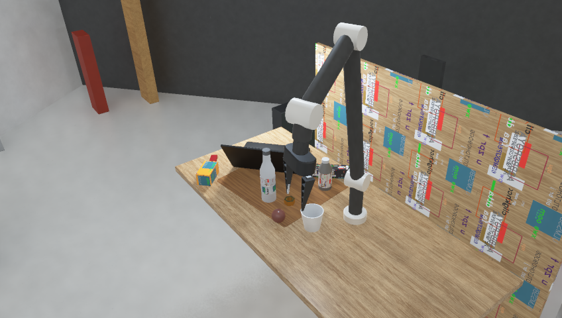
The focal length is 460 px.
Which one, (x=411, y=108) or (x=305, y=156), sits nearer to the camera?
(x=305, y=156)

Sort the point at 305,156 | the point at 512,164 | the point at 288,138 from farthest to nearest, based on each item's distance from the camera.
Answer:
the point at 288,138
the point at 512,164
the point at 305,156

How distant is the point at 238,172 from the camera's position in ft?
6.72

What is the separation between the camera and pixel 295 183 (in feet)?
6.43

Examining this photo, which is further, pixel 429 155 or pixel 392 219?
pixel 429 155

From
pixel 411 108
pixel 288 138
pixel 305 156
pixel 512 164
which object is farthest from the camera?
pixel 288 138

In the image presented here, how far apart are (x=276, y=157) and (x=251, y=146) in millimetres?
340

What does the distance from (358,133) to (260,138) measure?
0.89 m

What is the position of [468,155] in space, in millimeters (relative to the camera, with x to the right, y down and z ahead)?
(722, -14, 1778)

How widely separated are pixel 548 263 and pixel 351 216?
0.72 m

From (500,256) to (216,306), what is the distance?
4.985 ft

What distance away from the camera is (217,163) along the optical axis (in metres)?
2.02

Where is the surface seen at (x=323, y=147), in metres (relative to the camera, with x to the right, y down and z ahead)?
(0.238, -0.064, 2.563)

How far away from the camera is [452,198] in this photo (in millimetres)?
1915

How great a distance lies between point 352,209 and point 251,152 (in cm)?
48.7

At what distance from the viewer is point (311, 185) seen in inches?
48.01

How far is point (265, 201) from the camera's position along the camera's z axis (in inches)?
73.09

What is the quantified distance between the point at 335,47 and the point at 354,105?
229mm

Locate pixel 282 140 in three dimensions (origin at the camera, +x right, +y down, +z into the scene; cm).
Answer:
(0.8, -9.3, 227.9)

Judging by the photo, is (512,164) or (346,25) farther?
(512,164)

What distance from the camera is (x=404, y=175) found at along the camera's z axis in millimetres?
2108

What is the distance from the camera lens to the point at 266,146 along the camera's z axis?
7.250 feet

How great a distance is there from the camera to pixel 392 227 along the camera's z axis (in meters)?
1.71
